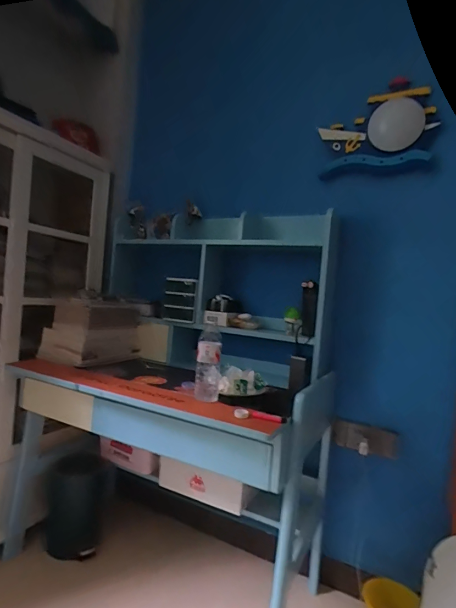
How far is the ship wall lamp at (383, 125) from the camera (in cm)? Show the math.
Edge pixels: (317, 129), (437, 128)
Actual span: about 39.9 cm
Apparent span = sqrt((437 - 317)^2 + (129 - 128)^2) = 120 px
Focal length: about 370 px
Depth = focal length * actual span / apparent span = 370 * 39.9 / 120 = 123.0 cm
